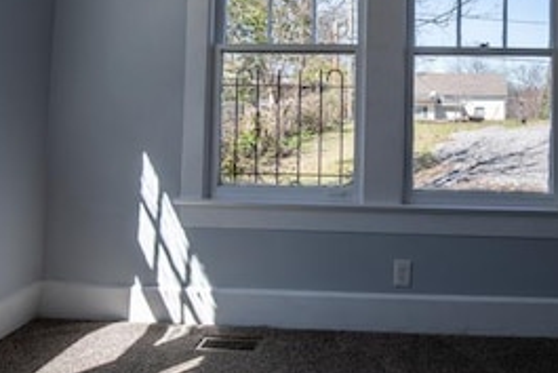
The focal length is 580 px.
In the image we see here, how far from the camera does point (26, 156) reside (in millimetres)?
3083

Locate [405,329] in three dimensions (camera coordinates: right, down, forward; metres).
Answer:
(0.64, 0.68, 2.91)

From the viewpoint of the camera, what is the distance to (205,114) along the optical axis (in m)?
3.00

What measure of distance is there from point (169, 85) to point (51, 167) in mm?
732

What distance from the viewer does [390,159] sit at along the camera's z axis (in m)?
2.84

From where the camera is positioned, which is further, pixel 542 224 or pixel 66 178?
pixel 66 178

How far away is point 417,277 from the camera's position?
2880mm

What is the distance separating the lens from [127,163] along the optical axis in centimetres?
313

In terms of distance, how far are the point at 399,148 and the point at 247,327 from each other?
114cm

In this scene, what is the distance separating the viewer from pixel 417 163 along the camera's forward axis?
9.47 feet

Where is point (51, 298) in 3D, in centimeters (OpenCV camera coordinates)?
(-109, 52, 330)

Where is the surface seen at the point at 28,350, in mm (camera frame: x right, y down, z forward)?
(-1045, 673, 2928)

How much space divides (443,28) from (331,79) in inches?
24.8

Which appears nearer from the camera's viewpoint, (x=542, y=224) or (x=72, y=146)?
(x=542, y=224)

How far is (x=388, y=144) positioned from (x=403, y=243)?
1.61 ft

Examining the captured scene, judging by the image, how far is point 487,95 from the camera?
277 centimetres

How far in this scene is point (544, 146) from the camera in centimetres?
274

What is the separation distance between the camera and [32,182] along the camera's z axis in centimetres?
315

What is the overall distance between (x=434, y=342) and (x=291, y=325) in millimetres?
703

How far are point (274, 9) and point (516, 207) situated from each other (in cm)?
159
